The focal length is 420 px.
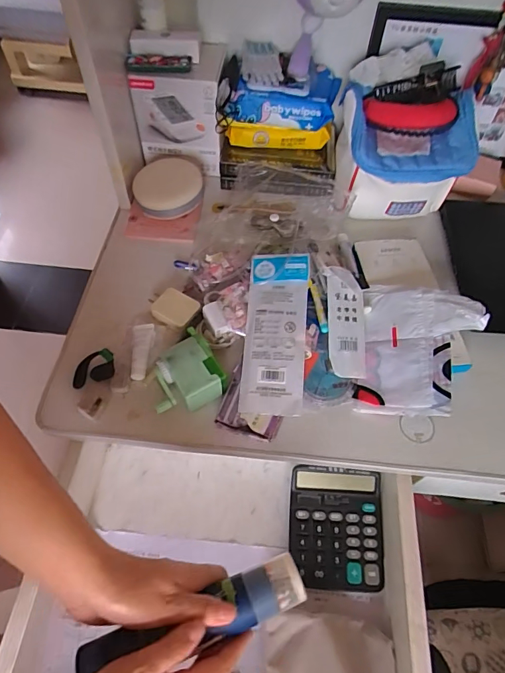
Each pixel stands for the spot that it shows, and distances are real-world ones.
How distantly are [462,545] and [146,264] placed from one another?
1021 mm

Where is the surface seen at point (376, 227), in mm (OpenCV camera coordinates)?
(201, -177, 687)

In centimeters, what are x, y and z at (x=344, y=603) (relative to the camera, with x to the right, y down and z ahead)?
(11.2, 32.5, 51.6)

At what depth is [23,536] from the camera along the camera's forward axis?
30.7 cm

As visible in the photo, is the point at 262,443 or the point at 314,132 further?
the point at 314,132

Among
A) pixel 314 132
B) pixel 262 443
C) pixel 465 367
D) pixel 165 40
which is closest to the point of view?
pixel 262 443

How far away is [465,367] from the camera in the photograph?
0.529 meters

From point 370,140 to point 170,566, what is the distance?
0.580 metres

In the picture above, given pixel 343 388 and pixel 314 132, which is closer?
pixel 343 388

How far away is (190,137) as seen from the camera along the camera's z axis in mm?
675

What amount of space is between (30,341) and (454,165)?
139.4 centimetres

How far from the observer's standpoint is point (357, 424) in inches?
19.63

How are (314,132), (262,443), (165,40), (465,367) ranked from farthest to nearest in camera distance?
1. (314,132)
2. (165,40)
3. (465,367)
4. (262,443)

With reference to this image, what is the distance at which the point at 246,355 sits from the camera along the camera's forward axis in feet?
1.666

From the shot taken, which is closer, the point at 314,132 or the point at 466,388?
the point at 466,388

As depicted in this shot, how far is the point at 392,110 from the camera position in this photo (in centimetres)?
59.4

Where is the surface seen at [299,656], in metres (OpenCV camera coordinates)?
(0.050, 0.340, 0.452)

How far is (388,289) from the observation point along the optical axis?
57.0cm

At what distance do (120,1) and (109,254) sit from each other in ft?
1.189

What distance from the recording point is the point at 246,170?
26.27 inches

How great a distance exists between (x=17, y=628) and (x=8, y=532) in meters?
0.201

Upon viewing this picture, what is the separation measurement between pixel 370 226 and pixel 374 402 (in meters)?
0.315

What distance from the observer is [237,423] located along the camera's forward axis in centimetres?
48.6
